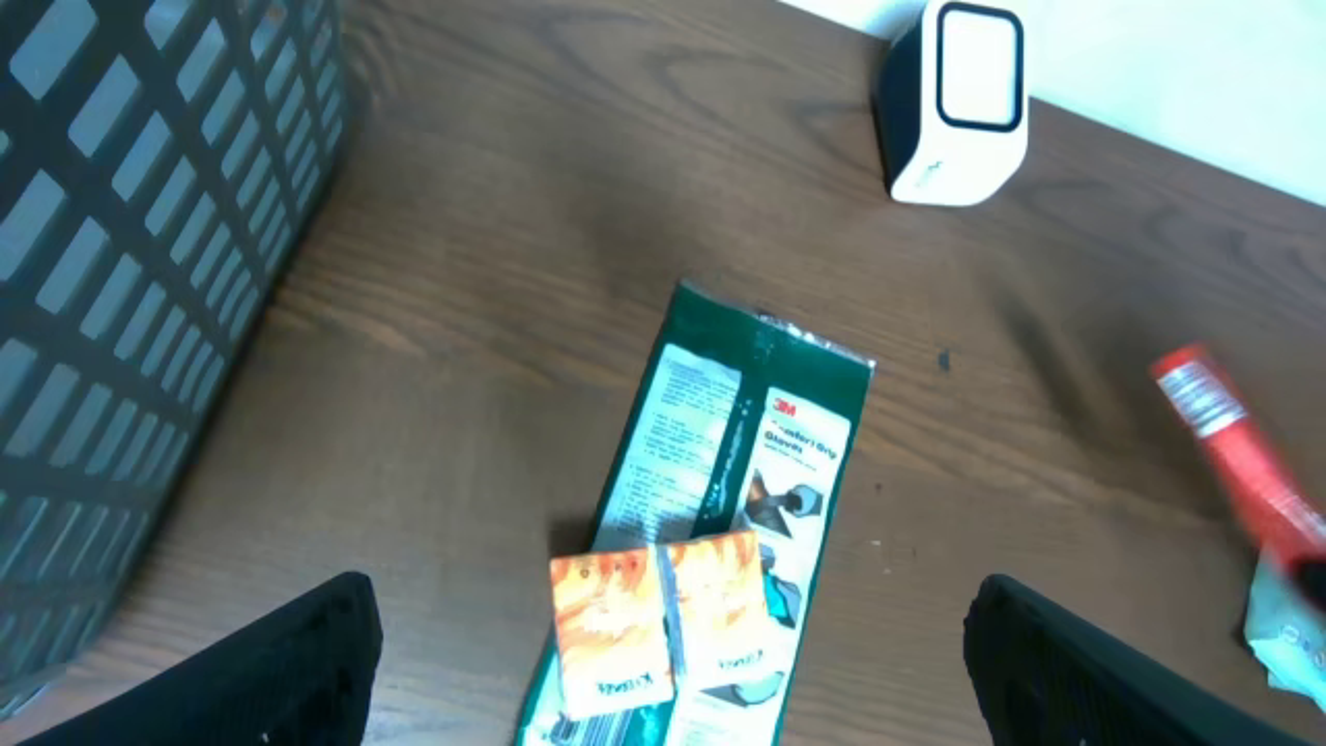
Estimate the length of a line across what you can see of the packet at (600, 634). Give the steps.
Physical size ≈ 5.1 cm
Opposite edges: (558, 639), (661, 627)
Size in pixels = sqrt((661 - 558)^2 + (639 - 627)^2) = 104 px
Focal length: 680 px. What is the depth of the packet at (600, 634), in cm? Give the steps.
Distance from the camera = focal length * physical size / size in pixels = 680 * 5.1 / 104 = 33.3 cm
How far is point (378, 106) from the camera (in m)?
0.421
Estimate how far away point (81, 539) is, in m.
0.253
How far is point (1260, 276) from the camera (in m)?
0.591
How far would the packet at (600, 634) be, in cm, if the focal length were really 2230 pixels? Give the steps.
Distance from the camera = focal length * physical size / size in pixels = 2230 * 5.1 / 104 = 109.4 cm
